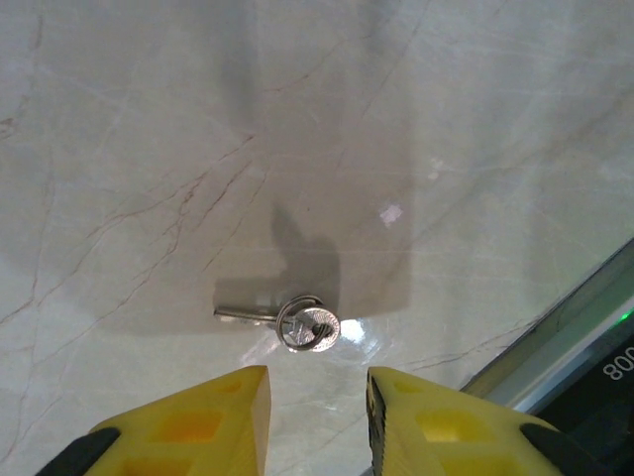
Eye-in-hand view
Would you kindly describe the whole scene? A small silver metal object with a ring and a thin rod-like part lies on a glossy, pale, veined surface. Two yellow gripper fingers with dark parts reach in from the bottom edge. At the lower right is part of a dark device with a metallic edge, a small green light and some white digits.
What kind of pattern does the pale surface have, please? Marble-like, with reddish-brown veins
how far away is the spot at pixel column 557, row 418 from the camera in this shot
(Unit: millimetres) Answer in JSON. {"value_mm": 123}
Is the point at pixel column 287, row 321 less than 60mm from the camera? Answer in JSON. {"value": false}
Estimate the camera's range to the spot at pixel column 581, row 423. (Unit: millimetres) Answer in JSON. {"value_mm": 122}
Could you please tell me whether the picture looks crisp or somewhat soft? The picture looks somewhat soft and slightly grainy.
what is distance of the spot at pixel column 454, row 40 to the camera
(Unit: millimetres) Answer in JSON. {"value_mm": 89}
